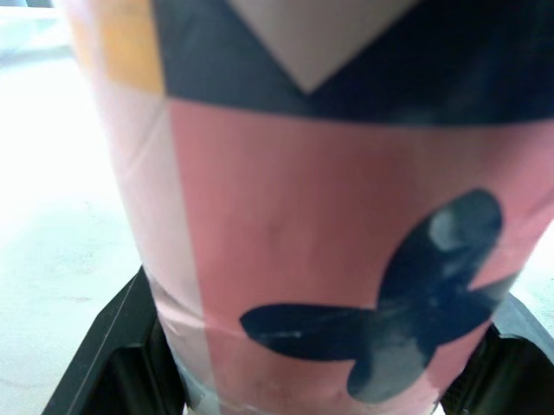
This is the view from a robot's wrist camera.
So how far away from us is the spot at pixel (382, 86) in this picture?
1.5 inches.
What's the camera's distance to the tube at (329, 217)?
1.7 inches.
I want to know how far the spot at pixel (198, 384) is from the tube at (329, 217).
1.6 inches.
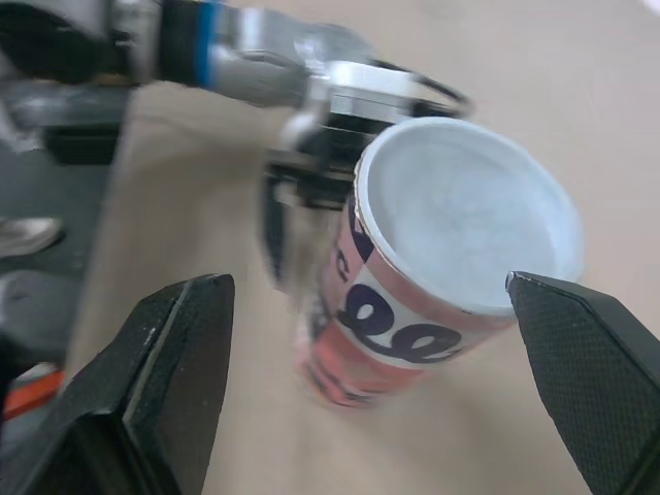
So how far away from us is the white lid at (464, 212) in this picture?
5.4 inches.
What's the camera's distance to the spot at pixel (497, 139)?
5.6 inches.
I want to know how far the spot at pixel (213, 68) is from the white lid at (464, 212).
7.8 inches.
